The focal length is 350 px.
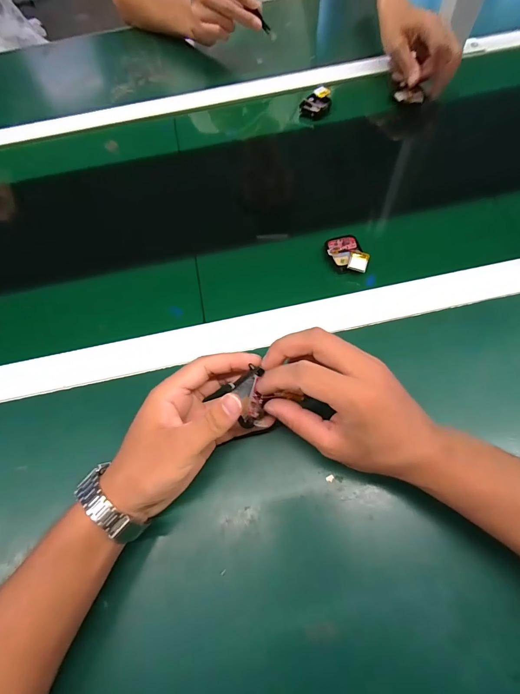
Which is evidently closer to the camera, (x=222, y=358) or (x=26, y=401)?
(x=222, y=358)

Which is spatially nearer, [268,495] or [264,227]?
[268,495]

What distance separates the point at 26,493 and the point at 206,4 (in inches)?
26.64

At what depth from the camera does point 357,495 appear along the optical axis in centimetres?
28.7

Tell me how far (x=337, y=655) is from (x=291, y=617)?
0.128ft

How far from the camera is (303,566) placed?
0.28 meters

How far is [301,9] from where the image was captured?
74.4 centimetres

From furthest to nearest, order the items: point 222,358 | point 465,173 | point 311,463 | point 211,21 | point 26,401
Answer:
point 465,173, point 211,21, point 26,401, point 311,463, point 222,358

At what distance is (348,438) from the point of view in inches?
9.40

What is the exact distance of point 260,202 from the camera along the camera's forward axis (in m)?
1.05

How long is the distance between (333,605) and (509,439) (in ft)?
0.65

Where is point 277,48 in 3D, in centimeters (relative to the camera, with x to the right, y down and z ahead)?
(3.9, -66.1, 77.1)

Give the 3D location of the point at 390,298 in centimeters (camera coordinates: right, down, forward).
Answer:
(16.1, -6.0, 42.9)

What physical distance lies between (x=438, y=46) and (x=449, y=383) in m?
0.46

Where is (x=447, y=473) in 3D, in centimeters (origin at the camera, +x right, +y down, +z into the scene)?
(12.6, 8.5, 23.4)

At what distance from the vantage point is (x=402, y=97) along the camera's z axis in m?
0.51

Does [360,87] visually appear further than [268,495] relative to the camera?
Yes

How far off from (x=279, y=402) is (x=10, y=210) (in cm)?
119.6

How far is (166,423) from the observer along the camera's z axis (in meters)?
0.25

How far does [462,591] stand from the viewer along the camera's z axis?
25.6cm

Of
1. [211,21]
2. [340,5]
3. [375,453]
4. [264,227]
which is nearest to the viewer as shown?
[375,453]

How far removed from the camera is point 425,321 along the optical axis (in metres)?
0.35

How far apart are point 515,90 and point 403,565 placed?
2.963 ft
